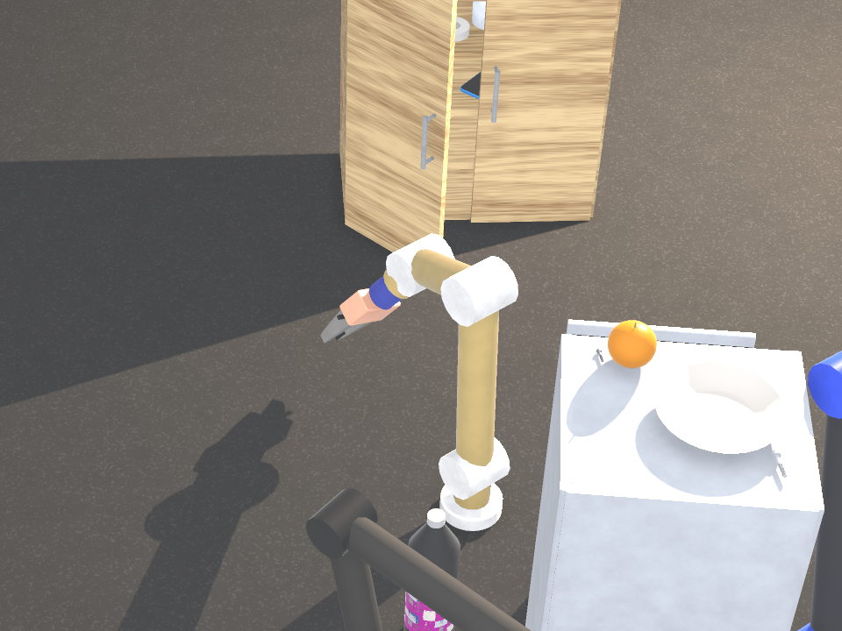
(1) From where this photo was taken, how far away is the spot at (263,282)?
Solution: About 3.72 meters from the camera.
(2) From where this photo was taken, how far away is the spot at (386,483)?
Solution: About 3.29 meters from the camera.
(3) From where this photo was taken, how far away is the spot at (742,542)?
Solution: About 2.36 meters from the camera.
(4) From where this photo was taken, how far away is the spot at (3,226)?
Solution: About 3.83 meters from the camera.
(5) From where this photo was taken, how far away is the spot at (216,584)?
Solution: About 3.08 meters from the camera.
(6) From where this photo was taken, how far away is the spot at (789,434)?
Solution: About 2.42 meters from the camera.
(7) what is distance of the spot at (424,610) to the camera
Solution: Around 2.91 meters.
